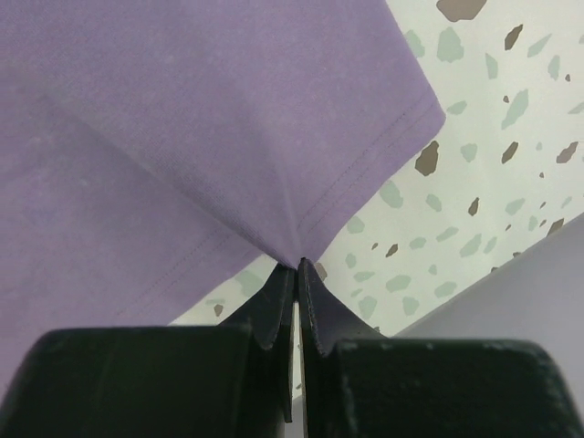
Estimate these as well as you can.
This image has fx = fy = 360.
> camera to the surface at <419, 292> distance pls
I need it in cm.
Roughly 25.1 cm
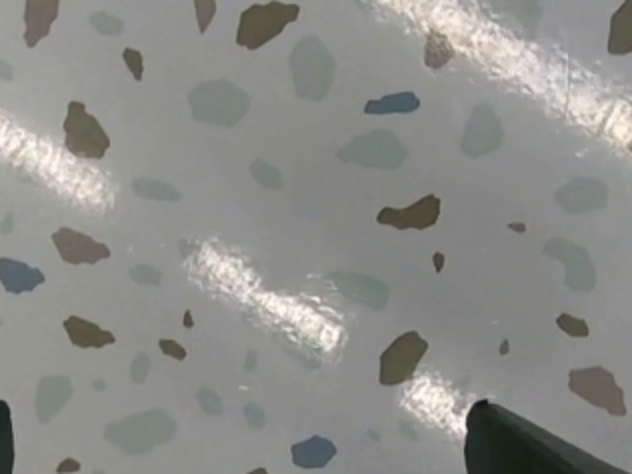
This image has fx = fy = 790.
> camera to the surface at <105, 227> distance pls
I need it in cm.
Roughly 26.4 cm
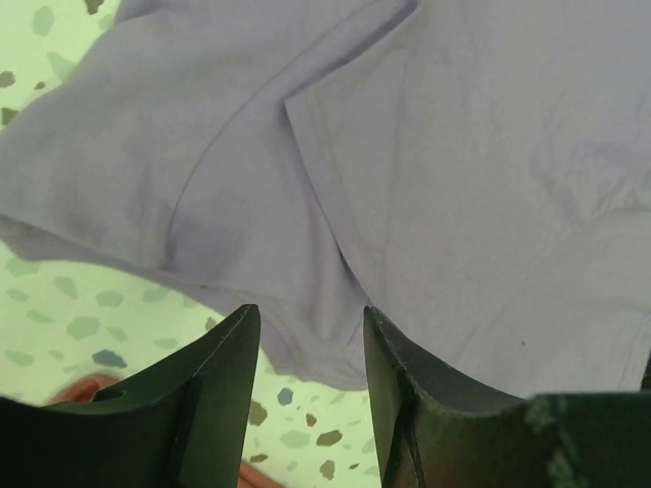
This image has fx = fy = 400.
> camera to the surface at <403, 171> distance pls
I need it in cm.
Roughly 25.5 cm
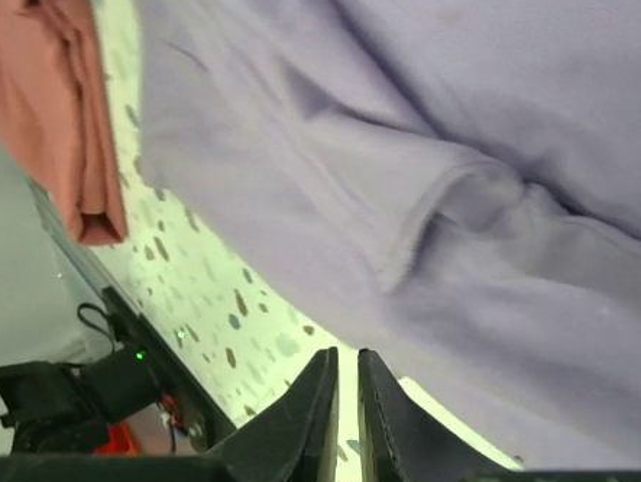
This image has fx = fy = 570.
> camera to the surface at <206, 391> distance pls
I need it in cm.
Roughly 49.4 cm
